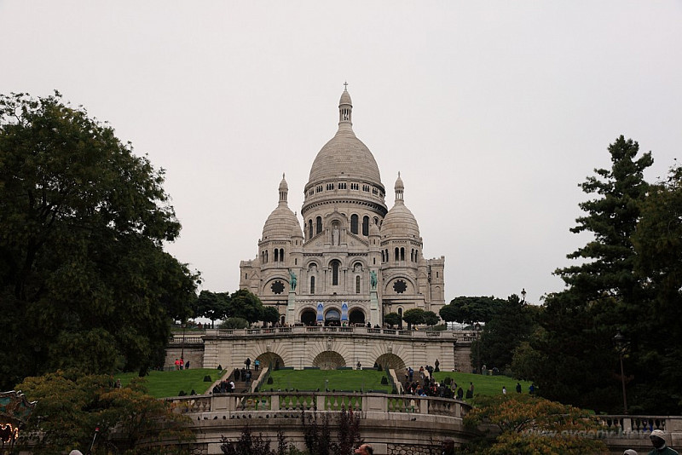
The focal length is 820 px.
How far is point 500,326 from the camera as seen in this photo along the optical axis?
61750mm

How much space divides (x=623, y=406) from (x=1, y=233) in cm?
2250

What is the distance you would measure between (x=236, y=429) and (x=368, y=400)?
3558 millimetres

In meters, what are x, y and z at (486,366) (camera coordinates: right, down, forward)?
(11.17, 10.71, 62.88)

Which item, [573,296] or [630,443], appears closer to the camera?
[630,443]

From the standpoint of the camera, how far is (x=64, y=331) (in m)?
27.1

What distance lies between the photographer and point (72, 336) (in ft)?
87.4

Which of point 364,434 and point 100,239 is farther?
point 100,239

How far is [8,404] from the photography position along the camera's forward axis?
822 inches

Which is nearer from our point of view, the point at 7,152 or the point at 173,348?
the point at 7,152

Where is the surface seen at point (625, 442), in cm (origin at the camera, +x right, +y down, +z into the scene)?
(770, 583, 2217)

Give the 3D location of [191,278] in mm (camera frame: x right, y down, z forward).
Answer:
(-5982, 2028, 32719)

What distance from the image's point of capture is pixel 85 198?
28.8 m

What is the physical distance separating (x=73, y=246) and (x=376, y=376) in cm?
2900

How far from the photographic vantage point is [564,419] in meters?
22.1

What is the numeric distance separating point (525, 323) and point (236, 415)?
144 ft

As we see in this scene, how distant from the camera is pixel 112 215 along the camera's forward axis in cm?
3041

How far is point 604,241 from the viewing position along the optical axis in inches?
1398

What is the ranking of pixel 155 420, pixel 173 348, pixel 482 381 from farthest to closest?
1. pixel 173 348
2. pixel 482 381
3. pixel 155 420

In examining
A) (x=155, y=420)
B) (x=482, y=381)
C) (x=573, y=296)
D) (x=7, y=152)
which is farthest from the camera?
(x=482, y=381)

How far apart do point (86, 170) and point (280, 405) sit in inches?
456

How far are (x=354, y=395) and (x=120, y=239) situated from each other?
13.1m

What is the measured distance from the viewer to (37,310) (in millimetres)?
27031
